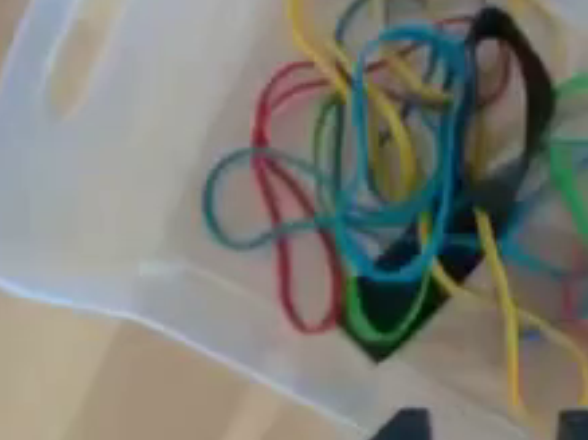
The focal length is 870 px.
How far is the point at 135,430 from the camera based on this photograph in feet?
0.944

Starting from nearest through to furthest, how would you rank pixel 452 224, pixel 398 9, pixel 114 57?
pixel 452 224
pixel 398 9
pixel 114 57

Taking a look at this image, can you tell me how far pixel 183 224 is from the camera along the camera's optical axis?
286 mm

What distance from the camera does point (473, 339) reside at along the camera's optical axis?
0.844ft

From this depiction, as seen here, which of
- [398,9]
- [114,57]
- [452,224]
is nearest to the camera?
[452,224]

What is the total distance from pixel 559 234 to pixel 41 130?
0.565 ft

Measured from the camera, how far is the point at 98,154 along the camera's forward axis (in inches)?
11.65

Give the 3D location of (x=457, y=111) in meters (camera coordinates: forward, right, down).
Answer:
(0.248, 0.047, -0.031)

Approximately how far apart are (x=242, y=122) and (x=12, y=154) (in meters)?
0.082

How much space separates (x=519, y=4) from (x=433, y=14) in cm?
2.6

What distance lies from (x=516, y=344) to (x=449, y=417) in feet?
0.101

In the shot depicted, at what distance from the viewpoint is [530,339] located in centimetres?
25.2

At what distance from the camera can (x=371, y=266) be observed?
0.244 meters

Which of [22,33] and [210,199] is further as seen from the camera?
[22,33]

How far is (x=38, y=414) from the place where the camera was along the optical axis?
29.8cm

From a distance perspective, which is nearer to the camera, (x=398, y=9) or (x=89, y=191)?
(x=398, y=9)

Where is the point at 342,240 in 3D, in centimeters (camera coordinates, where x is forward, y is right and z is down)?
(25.1, 1.4, 0.6)

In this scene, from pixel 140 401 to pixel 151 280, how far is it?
0.131 feet

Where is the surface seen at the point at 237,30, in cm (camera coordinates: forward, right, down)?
(28.4, -1.7, -5.9)

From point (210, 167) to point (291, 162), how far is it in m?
0.029

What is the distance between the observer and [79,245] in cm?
29.6

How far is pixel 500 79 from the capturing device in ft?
0.843
